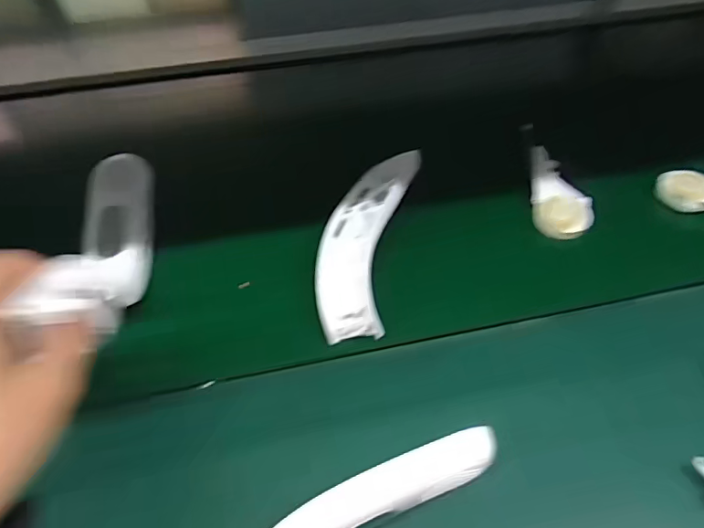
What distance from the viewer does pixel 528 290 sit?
656mm

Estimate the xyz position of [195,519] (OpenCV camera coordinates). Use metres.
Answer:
(-0.121, 0.197, 0.403)

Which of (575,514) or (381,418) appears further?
(381,418)

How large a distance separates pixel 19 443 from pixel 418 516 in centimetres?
31.5

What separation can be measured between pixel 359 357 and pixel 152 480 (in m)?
0.19

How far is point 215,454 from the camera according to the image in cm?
42.5

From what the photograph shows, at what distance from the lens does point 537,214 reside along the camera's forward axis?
451mm

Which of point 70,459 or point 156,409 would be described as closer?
point 70,459

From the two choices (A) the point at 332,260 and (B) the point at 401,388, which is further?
(B) the point at 401,388

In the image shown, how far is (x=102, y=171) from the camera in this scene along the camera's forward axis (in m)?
0.47

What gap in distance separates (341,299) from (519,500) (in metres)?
0.21

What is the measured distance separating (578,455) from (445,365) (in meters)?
0.12

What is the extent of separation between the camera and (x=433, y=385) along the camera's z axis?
1.462ft

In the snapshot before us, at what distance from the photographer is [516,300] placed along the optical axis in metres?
0.66

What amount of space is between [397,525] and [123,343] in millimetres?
266

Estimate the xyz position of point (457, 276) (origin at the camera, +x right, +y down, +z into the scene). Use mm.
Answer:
(151, 18, 723)

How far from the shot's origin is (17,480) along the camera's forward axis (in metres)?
0.20

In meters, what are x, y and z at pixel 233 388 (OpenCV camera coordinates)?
(-0.103, 0.108, 0.447)

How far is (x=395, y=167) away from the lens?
0.47m

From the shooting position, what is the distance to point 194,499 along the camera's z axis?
40.7 cm

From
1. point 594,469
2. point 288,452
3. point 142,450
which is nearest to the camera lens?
point 594,469

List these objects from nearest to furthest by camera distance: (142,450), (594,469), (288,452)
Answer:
1. (594,469)
2. (142,450)
3. (288,452)

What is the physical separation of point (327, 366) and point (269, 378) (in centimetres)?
5.2
